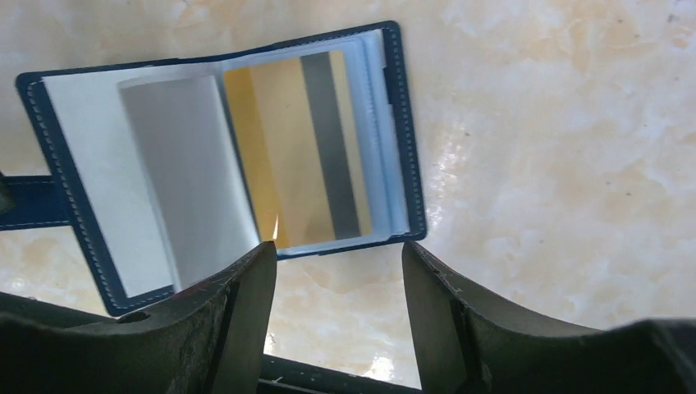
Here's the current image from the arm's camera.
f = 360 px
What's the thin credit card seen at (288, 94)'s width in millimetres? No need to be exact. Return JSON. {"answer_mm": 54}
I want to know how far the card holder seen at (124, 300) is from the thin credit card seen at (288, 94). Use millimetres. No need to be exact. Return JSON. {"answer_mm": 117}
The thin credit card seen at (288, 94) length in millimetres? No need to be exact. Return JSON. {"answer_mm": 86}
